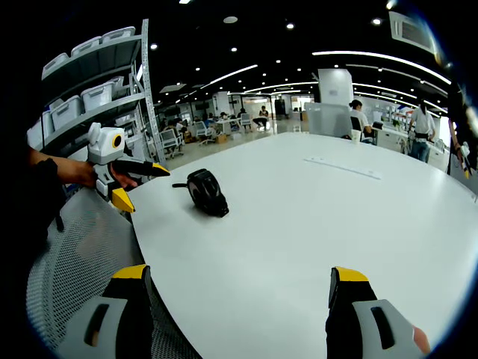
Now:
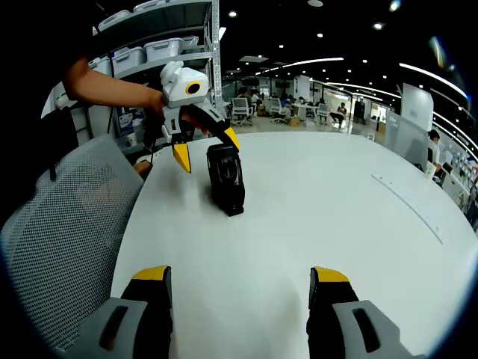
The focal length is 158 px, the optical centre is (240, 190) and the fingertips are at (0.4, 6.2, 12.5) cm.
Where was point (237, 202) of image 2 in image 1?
[222, 206]
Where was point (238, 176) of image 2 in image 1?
[218, 188]
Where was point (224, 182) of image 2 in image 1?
[211, 194]
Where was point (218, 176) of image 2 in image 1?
[205, 191]
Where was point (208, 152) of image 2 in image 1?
[190, 178]
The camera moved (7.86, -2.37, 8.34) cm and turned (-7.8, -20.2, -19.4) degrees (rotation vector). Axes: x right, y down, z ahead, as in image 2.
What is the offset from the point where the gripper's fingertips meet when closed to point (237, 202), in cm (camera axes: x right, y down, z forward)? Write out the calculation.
In image 1: (222, 206)
Lens distortion: small
With the camera's turn undone = (222, 206) rotated by (7.8, 20.2, 19.4) degrees = (277, 187)
Disparity in x = 277 − 237 = 40 px
Pixels from centre = 277 − 240 = 37 px
Depth = (focal length × move right − pixels from centre × move ahead) ÷ disparity = (158 × 7.86 − 37 × 8.34) ÷ 40 = (1241.88 − 308.58) ÷ 40 = 933.3 ÷ 40 = 23.3 cm
Right of the camera = (x − centre x) × depth ÷ focal length = (237 − 240) × 23.3 ÷ 158 = -0.4 cm
Down from the camera = (y − centre y) × depth ÷ focal length = (202 − 190) × 23.3 ÷ 158 = 1.8 cm
From the fingertips = (right, down, depth) − fingertips = (-0.4, 1.8, 23.3) − (0.4, 6.2, 12.5) = (-0.8, -4.4, 10.8) cm
Between the fingers? no
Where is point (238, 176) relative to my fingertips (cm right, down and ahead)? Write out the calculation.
In image 1: (218, 188)
Lens distortion: small
With the camera's turn undone = (218, 188) rotated by (7.8, 20.2, 19.4) degrees = (279, 169)
Disparity in x = 279 − 238 = 41 px
Pixels from centre = 279 − 240 = 39 px
Depth = (focal length × move right − pixels from centre × move ahead) ÷ disparity = (158 × 7.86 − 39 × 8.34) ÷ 41 = (1241.88 − 325.26) ÷ 41 = 916.62 ÷ 41 = 22.4 cm
Right of the camera = (x − centre x) × depth ÷ focal length = (238 − 240) × 22.4 ÷ 158 = -0.3 cm
Down from the camera = (y − centre y) × depth ÷ focal length = (176 − 190) × 22.4 ÷ 158 = -2.0 cm
From the fingertips = (right, down, depth) − fingertips = (-0.3, -2.0, 22.4) − (0.4, 6.2, 12.5) = (-0.7, -8.2, 9.9) cm
Between the fingers? no
